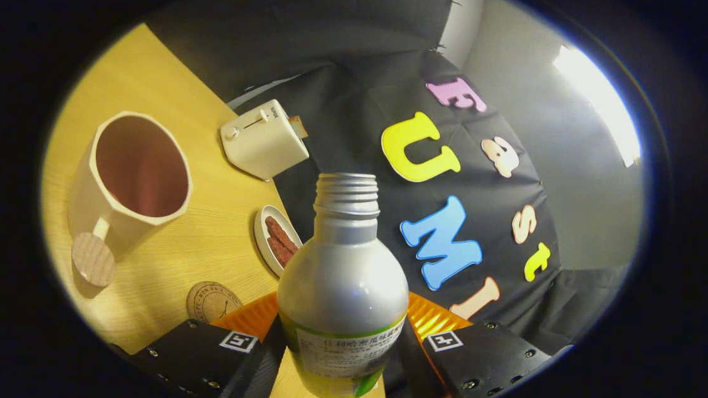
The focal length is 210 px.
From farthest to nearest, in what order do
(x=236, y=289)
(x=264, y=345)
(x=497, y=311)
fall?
(x=497, y=311)
(x=236, y=289)
(x=264, y=345)

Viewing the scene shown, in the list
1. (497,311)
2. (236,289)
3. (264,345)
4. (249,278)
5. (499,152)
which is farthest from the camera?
(499,152)

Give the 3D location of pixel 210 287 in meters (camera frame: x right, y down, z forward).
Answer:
(-0.166, 0.116, 0.175)

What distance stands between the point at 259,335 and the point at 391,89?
42.44 inches

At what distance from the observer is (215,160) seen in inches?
13.56

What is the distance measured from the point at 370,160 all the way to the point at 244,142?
498 mm

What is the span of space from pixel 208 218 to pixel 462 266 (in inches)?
33.80

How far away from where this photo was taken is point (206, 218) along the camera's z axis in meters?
0.246

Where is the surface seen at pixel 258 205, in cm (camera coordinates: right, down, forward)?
(-22.6, 1.6, 45.3)

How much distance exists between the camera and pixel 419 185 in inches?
30.34

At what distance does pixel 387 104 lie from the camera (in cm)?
84.1

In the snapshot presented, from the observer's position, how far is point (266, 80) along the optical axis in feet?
2.606

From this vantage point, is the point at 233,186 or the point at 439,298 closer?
the point at 233,186

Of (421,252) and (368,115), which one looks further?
(368,115)

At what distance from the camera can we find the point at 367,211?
89 mm

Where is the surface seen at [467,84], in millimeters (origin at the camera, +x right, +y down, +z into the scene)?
(718, -830, 956)

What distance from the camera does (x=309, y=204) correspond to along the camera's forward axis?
0.715 m

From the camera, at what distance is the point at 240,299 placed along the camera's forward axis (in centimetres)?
21.3

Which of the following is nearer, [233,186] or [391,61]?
[233,186]

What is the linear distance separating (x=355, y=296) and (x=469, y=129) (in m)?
1.080

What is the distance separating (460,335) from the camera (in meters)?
0.061

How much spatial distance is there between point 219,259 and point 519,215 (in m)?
1.184

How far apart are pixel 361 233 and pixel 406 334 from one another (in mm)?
66
